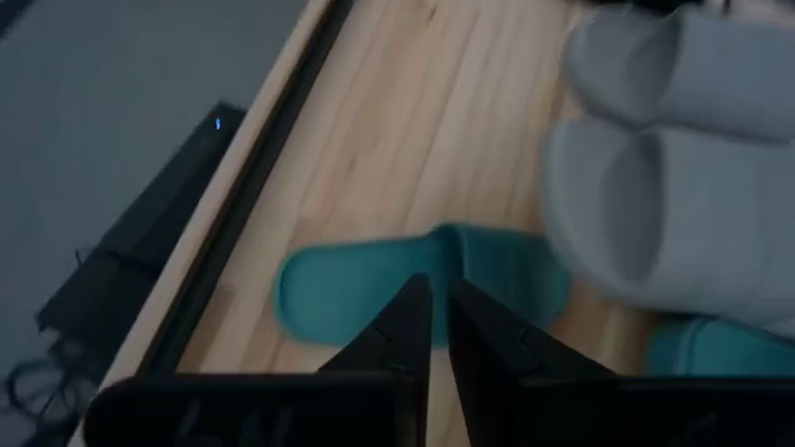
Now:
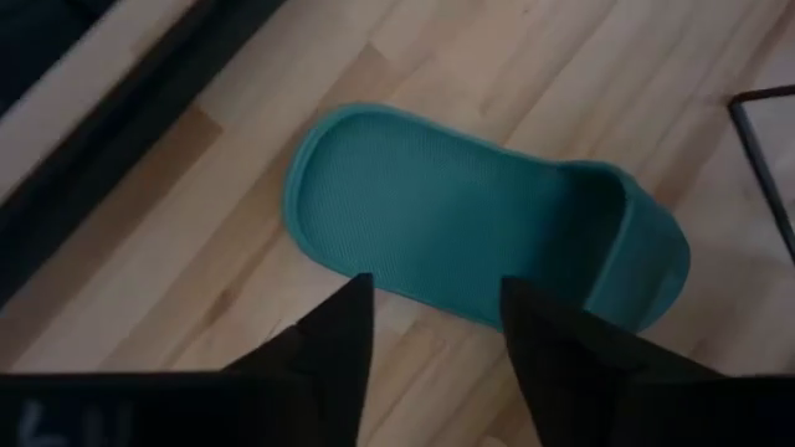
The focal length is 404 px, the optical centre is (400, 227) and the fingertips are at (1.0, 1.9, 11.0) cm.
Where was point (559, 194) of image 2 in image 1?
[438, 249]
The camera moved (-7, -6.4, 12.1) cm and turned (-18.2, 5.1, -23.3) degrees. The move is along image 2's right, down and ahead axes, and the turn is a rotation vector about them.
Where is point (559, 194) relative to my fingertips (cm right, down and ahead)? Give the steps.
In image 1: (438, 249)
Lens distortion: small
Corrected for the turn = (438, 249) rotated by (18.2, -5.1, 23.3) degrees = (418, 128)
Parallax in x = 418 - 559 = -141 px
Pixels from centre = 418 - 400 = 18 px
Depth = (focal length · move right - pixels from centre · move ahead) / parallax = (404 · (-7) - 18 · 12.1) / (-141) = (-2828 - 217.8) / (-141) = -3045.8 / (-141) = 21.6 cm
Right of the camera = (x - centre x) · depth / focal length = (559 - 400) · 21.6 / 404 = 8.5 cm
Down from the camera = (y - centre y) · depth / focal length = (194 - 227) · 21.6 / 404 = -1.8 cm
Offset = (right, down, depth) - fingertips = (8.5, -1.8, 21.6) - (1.0, 1.9, 11.0) = (7.5, -3.7, 10.6) cm
Between the fingers? no
